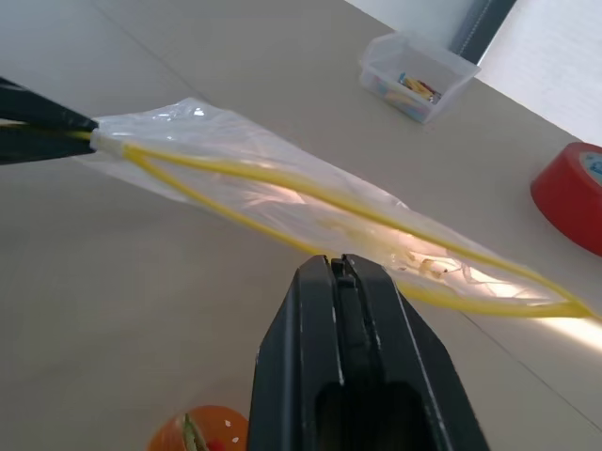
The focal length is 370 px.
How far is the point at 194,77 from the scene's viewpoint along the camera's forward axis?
33.6cm

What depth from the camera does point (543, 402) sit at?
197 millimetres

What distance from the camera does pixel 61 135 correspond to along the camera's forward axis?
13.8 cm

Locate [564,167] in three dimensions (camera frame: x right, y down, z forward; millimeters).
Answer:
(248, -55, 336)

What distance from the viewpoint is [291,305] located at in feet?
0.231

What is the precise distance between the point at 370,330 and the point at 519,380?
0.619 feet

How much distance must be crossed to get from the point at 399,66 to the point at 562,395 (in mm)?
389

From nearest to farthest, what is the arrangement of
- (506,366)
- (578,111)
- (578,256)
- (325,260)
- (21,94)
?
1. (325,260)
2. (21,94)
3. (506,366)
4. (578,256)
5. (578,111)

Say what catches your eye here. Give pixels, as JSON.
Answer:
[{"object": "clear plastic bag", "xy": [282, 201]}]

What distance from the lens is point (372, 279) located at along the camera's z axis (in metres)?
0.076

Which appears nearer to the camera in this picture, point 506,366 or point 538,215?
point 506,366

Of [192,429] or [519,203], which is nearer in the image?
[192,429]

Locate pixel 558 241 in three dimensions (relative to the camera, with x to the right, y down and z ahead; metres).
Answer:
(0.226, 0.013, 0.315)

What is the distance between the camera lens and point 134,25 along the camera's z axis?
378 mm

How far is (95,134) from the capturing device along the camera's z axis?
14.2 cm

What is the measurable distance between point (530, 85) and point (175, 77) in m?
0.709

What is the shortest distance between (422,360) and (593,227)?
0.343 m

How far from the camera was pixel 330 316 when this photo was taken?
0.066 m
